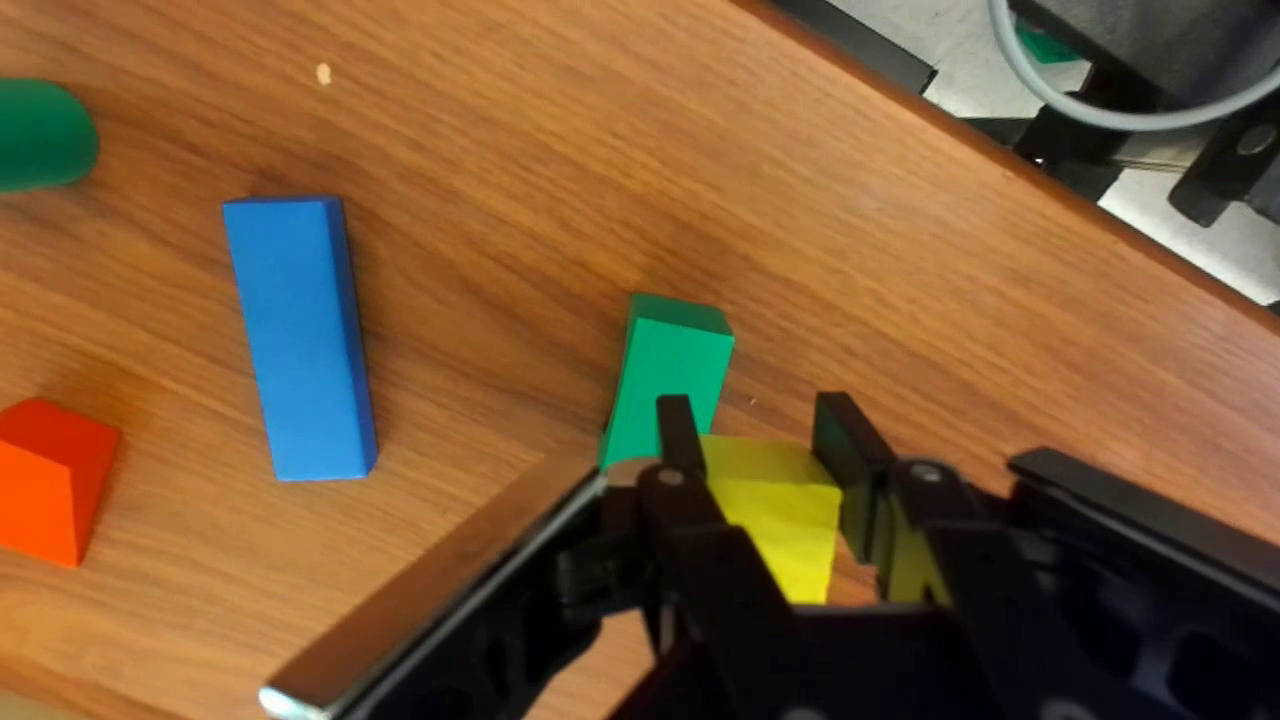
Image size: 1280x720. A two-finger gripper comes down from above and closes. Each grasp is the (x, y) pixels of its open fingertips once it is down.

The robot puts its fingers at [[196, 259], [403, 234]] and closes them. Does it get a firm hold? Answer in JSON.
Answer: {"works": true}

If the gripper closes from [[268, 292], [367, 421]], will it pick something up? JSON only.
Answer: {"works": false, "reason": "too_narrow"}

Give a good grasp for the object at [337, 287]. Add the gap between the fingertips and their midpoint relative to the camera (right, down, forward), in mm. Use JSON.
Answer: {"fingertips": [[233, 338], [396, 334]], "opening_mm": 52, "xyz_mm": [-105, -8, 238]}

